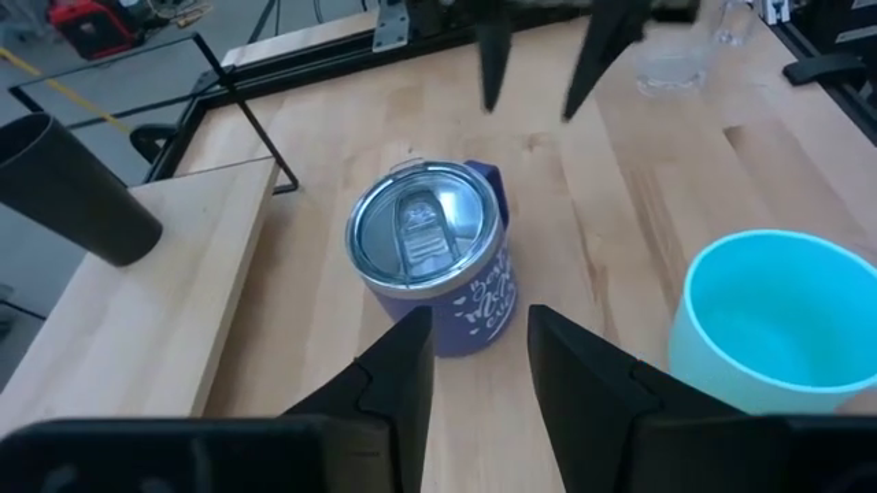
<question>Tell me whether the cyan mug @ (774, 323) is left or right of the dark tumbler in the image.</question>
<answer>right</answer>
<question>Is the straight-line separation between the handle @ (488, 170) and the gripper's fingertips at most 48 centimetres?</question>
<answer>Yes</answer>
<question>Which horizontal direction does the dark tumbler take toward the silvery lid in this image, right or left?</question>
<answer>right</answer>
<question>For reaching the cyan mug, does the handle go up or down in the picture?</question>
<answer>down</answer>
